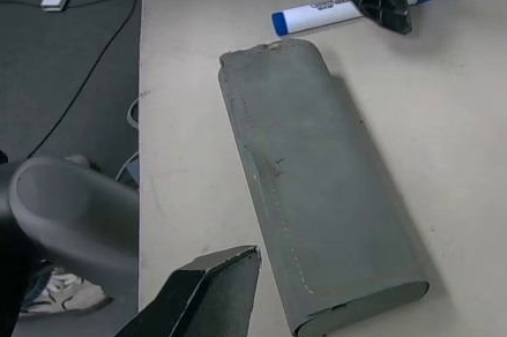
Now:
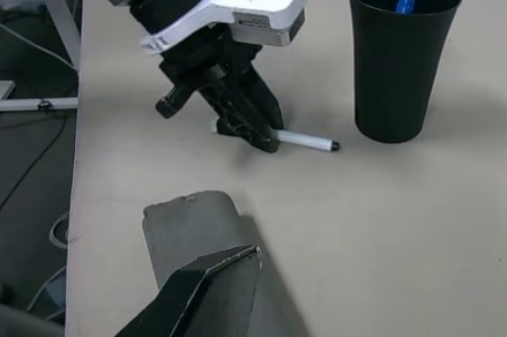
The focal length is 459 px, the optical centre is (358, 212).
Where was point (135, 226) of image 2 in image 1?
[210, 80]
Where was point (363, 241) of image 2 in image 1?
[476, 112]
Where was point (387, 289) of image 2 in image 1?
[506, 169]
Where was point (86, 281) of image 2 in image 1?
[158, 139]
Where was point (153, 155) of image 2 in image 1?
[227, 3]
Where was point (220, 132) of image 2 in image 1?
out of view
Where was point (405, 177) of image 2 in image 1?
out of view
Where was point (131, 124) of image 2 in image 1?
out of view
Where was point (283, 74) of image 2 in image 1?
out of view
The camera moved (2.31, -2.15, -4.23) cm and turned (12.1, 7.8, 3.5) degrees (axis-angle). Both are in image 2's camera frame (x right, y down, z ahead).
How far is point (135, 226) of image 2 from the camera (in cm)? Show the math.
Match in image 1: (210, 80)
Lens distortion: small
With the camera's turn undone = (210, 80) rotated by (-12.1, -7.8, -3.5) degrees = (139, 187)
Disparity in y = 187 - 226 = -39 px
Pixels from centre = 187 - 212 = -25 px
Depth = (focal length * move down - pixels from centre * move ahead) / disparity = (459 * (-2.15) - (-25) * (-4.23)) / (-39) = (-986.85 - 105.75) / (-39) = -1092.6 / (-39) = 28.0 cm
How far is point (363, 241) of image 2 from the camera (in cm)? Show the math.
Match in image 1: (476, 112)
Lens distortion: small
With the camera's turn undone = (476, 112) rotated by (-12.1, -7.8, -3.5) degrees = (406, 207)
Disparity in x = 406 - 363 = 43 px
Pixels from centre = 406 - 358 = 48 px
Depth = (focal length * move right - pixels from centre * move ahead) / disparity = (459 * 2.31 - 48 * (-4.23)) / 43 = (1060.29 - (-203.04)) / 43 = 1263.33 / 43 = 29.4 cm
